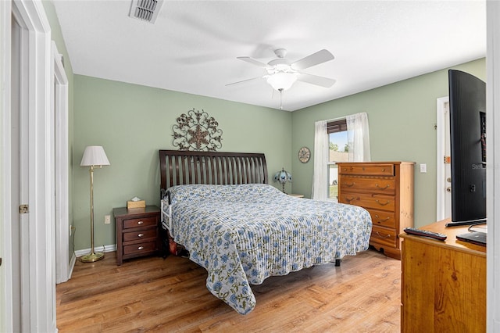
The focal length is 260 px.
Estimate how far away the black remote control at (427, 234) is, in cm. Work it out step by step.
Opposite edges: (403, 229), (446, 238)
Physical size across the line of sight: about 19.9 cm
Size in the image = sqrt((446 - 403)^2 + (238 - 229)^2) = 44 px
Distance from the camera = focal length * physical size / size in the image = 260 * 19.9 / 44 = 117.6 cm
